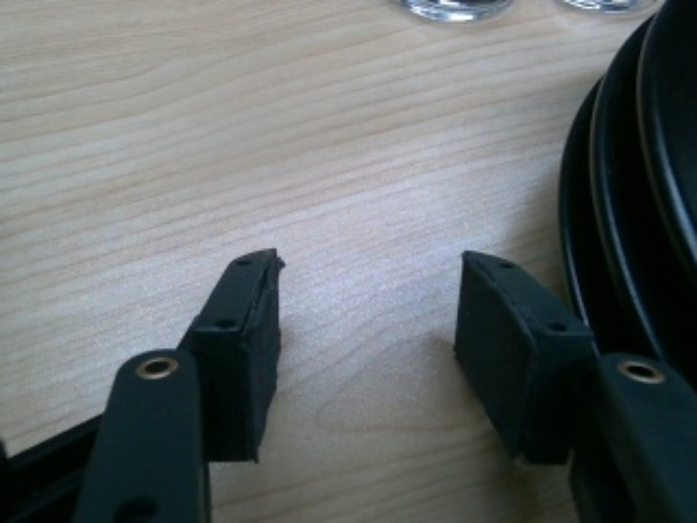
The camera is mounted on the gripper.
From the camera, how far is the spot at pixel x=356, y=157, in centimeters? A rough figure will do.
14 centimeters
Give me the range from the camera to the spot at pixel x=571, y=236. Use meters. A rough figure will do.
0.10 meters
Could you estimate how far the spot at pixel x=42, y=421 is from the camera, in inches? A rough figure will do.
4 inches
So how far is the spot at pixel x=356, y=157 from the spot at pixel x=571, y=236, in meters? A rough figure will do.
0.07 meters
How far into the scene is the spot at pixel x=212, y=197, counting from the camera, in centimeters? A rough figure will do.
13 centimeters
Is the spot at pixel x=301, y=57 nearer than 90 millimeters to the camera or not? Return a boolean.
false
